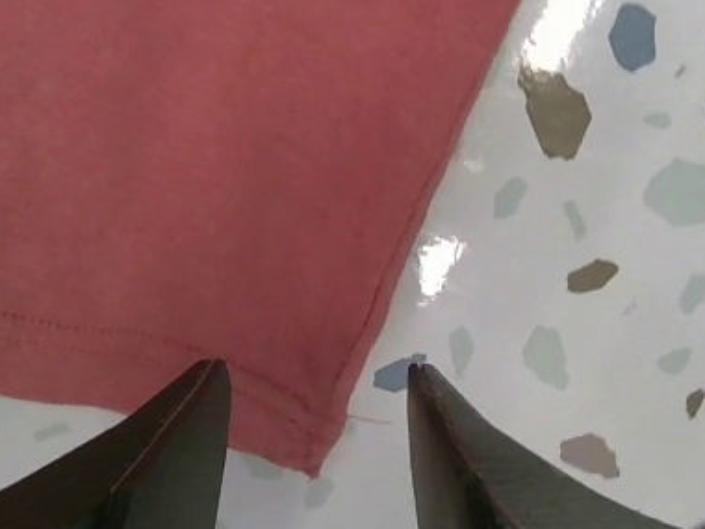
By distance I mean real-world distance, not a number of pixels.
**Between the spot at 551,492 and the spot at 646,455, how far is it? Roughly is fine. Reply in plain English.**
Approximately 0.15 meters.

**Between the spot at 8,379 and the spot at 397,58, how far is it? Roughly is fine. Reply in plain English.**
Approximately 0.13 meters.

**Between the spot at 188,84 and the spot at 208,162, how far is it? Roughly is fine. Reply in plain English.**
Approximately 0.02 meters.

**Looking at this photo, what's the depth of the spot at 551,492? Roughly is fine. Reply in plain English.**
Its depth is about 0.08 meters.

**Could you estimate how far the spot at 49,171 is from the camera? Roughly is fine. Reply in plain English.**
It's roughly 0.18 meters from the lens.

